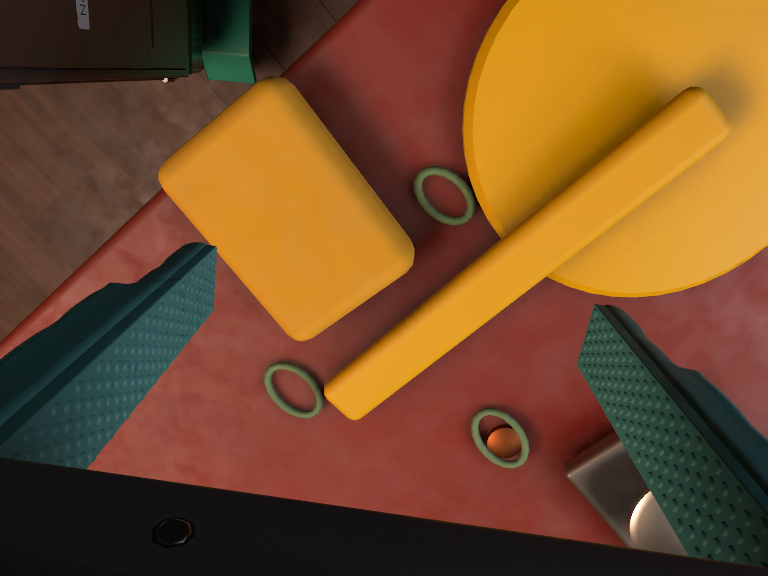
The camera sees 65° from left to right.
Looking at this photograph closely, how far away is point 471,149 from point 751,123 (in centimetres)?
22.6

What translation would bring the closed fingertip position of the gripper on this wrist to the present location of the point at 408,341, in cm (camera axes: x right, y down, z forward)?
(1.6, 4.3, 34.4)

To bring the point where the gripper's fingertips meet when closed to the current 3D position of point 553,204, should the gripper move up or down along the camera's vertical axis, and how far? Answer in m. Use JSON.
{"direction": "up", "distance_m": 0.075}

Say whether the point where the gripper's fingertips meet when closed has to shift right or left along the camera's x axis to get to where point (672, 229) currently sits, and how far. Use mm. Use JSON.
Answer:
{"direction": "right", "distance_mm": 243}

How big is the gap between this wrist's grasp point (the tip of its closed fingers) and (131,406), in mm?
94

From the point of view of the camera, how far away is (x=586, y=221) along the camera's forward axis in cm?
49.1

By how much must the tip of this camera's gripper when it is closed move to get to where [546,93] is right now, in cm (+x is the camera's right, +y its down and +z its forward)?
(12.6, -16.4, 28.1)

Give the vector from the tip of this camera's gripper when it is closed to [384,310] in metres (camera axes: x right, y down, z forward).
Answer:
(-0.006, 0.015, 0.374)

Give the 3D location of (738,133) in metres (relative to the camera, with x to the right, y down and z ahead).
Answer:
(0.289, -0.126, 0.492)

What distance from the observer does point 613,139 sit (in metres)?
0.498

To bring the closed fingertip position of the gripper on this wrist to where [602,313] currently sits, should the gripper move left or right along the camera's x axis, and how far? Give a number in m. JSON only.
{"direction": "right", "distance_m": 0.065}

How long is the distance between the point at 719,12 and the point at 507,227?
0.228 metres

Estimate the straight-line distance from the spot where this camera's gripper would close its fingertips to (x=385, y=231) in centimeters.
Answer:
30.1

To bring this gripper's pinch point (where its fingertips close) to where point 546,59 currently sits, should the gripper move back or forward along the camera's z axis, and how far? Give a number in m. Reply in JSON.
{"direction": "forward", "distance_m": 0.273}

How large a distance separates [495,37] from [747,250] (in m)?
0.285

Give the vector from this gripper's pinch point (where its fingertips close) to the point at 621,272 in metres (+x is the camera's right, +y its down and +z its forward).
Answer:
(0.205, -0.020, 0.327)

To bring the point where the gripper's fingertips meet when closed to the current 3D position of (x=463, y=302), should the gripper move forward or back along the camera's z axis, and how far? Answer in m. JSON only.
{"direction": "forward", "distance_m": 0.323}

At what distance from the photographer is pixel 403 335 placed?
55.1 centimetres

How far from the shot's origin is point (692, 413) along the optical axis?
0.140m

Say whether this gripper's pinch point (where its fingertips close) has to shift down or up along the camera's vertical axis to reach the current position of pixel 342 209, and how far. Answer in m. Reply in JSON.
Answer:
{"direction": "up", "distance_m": 0.071}
